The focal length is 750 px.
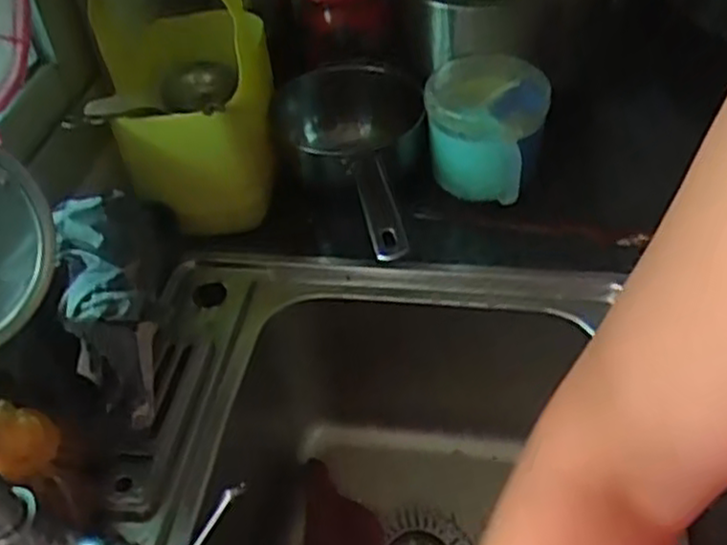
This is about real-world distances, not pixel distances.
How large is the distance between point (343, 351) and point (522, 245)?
0.744ft

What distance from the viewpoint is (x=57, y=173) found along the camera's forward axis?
65.1cm

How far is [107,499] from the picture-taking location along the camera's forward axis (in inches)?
21.03

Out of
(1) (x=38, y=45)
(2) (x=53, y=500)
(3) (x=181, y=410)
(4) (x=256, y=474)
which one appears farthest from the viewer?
(4) (x=256, y=474)

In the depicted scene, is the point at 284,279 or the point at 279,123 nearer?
the point at 284,279

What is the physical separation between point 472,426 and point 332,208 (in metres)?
0.262

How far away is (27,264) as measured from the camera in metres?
0.458

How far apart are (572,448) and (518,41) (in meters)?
0.491

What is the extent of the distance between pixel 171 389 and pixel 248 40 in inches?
13.58

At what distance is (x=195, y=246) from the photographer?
70.8 centimetres

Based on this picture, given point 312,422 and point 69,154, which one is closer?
point 69,154

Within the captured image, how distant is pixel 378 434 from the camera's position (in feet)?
2.533

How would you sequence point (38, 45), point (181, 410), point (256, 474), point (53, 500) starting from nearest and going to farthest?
point (53, 500) < point (181, 410) < point (38, 45) < point (256, 474)

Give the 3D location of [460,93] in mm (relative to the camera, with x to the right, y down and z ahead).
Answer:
(93, -172, 720)

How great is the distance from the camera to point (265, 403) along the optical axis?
30.38 inches

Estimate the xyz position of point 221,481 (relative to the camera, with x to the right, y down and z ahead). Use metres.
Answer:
(-0.139, 0.205, 0.734)

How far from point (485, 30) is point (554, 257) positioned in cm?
23.1

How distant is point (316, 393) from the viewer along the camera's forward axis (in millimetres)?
777

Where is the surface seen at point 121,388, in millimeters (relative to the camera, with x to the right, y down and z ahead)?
(-168, 81, 520)

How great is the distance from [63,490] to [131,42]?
18.11 inches

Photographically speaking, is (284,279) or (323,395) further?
(323,395)

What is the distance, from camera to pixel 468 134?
26.45 inches

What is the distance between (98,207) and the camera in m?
0.532
